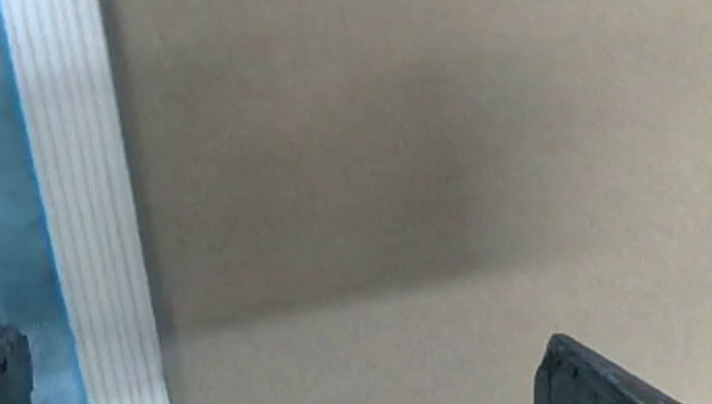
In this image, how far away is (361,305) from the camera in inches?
7.19

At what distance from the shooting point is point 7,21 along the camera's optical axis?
149 mm

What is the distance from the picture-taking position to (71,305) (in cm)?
16.7

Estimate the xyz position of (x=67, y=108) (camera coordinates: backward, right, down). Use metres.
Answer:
(-0.154, -0.050, -0.016)

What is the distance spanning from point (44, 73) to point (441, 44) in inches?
2.83

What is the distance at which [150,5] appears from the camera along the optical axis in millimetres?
152

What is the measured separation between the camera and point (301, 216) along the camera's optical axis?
0.173 m

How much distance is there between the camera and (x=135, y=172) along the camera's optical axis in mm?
162

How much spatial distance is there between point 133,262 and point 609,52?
10.1cm

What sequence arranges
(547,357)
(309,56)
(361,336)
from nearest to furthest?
(547,357), (309,56), (361,336)

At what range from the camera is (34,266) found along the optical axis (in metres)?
0.168

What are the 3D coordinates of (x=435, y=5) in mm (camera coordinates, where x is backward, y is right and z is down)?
(-167, 14, -36)

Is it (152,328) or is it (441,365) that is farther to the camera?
(441,365)

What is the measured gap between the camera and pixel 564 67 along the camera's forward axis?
0.178 m

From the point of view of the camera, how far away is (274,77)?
164 mm

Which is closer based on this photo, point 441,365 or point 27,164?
point 27,164

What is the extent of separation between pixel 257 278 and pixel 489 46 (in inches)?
2.48

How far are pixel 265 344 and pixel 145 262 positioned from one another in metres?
0.030

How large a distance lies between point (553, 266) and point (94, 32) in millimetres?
105

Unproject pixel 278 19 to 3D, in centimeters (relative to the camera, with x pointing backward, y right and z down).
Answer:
(-16.1, -1.4, -3.2)

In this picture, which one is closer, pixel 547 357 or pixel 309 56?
pixel 547 357

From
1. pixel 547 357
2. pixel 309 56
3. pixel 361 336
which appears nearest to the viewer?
pixel 547 357

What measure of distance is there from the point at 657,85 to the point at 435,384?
0.077 m
